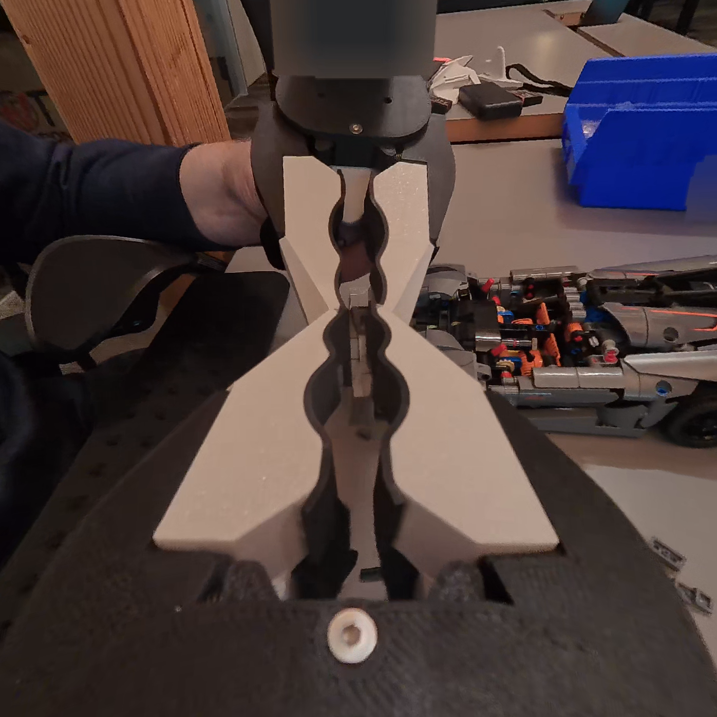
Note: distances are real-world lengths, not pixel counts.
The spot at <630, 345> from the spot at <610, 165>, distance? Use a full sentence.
A straight line from the spot at <630, 345> to the spot at <610, 165> would be 28 centimetres long.
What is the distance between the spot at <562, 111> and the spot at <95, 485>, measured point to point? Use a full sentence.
The estimated distance from the spot at <95, 485> to the spot at <562, 111> is 72 centimetres.
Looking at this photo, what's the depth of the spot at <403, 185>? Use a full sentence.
The picture puts the spot at <403, 185> at a depth of 18 centimetres.
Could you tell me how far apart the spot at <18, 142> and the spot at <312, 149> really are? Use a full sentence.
As the crow flies, the spot at <18, 142> to the spot at <312, 149> is 28 centimetres.
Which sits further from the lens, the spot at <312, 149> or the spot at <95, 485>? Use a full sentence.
Between the spot at <95, 485> and the spot at <312, 149>, the object deeper in the scene is the spot at <95, 485>.
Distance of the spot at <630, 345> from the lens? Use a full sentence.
Seen from the camera, the spot at <630, 345> lies at a depth of 25 centimetres.
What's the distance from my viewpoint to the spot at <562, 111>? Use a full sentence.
The distance from the camera to the spot at <562, 111> is 60 centimetres.
